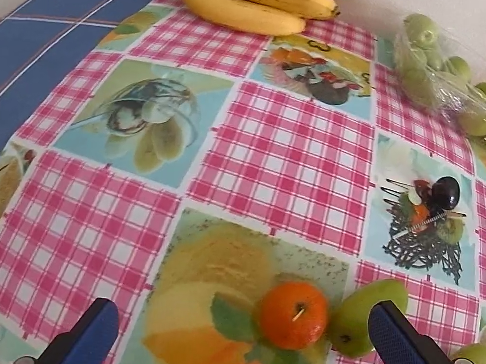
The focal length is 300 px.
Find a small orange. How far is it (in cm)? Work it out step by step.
Pixel: (294, 310)
Endpoints: (257, 315), (327, 315)
Size in pixels = 327 - 257 = 70 px
Real size ≈ 3.7 cm
Distance = focal length × real size / size in pixels = 300 × 3.7 / 70 = 15.9 cm
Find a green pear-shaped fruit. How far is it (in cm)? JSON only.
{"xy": [346, 330], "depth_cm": 14.5}
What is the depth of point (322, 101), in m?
0.251
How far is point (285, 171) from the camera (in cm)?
21.6
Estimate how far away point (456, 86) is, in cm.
21.5
